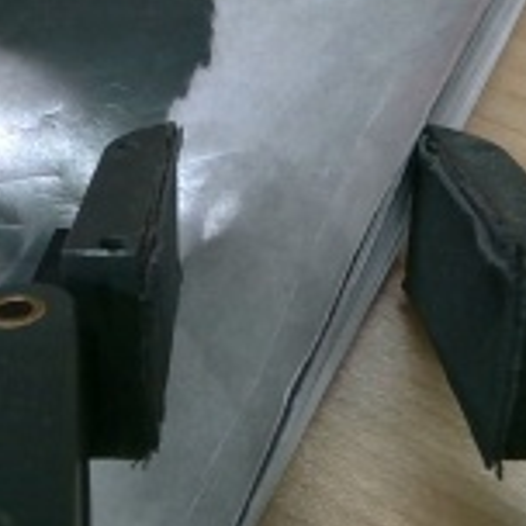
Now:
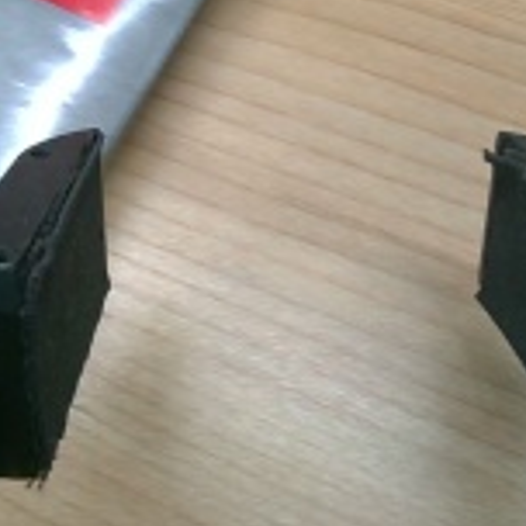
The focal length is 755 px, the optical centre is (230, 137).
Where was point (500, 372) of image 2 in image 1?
out of view
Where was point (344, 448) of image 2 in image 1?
out of view
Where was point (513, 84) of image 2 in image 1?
out of view
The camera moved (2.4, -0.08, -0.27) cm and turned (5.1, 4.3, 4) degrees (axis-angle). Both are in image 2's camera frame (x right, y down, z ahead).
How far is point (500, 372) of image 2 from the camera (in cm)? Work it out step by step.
In image 1: out of view, so can't triangulate
Depth by eye: about 11.2 cm
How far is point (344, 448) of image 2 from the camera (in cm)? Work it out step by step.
In image 1: out of view, so can't triangulate
Depth by eye: about 10.9 cm
